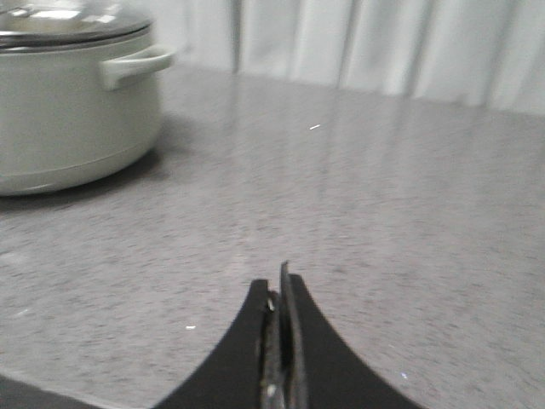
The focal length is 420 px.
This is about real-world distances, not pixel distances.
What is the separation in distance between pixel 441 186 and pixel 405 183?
0.125ft

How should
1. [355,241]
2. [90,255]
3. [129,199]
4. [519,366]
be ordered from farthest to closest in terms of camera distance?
1. [129,199]
2. [355,241]
3. [90,255]
4. [519,366]

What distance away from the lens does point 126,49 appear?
1.194 ft

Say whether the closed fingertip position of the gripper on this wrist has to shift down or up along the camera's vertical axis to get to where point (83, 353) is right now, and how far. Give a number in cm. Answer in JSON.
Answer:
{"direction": "down", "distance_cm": 6.1}

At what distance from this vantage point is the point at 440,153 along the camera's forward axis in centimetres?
52.9

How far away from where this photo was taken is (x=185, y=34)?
777 millimetres

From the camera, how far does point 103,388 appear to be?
230mm

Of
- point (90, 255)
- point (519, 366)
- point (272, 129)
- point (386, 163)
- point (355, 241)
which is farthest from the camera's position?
point (272, 129)

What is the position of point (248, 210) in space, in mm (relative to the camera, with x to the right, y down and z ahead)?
(-20, 15, 391)

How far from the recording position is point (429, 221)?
0.393m

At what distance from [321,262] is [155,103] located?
0.776ft

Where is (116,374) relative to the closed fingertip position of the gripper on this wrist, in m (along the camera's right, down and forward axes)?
(-0.089, 0.069, 0.121)

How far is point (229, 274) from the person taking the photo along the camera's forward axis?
314 mm

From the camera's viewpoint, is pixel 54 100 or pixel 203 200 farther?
pixel 203 200

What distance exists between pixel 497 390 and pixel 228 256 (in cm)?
19.6

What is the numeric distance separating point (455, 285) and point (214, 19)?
619 mm

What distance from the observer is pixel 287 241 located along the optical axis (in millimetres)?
353

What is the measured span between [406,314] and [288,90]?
0.505 meters

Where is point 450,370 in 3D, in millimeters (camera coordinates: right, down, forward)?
(108, 105, 254)

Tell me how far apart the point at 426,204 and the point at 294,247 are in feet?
0.516

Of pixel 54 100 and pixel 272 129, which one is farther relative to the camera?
pixel 272 129

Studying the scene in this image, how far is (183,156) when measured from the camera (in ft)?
1.577

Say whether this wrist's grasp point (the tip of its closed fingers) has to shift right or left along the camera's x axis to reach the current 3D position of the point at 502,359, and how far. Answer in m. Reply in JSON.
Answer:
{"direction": "right", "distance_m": 0.142}

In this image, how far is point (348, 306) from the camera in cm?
29.3

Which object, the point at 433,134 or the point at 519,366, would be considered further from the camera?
the point at 433,134

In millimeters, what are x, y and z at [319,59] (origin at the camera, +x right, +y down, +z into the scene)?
(87, -235, 732)

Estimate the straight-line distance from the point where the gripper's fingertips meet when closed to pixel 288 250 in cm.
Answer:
22.7
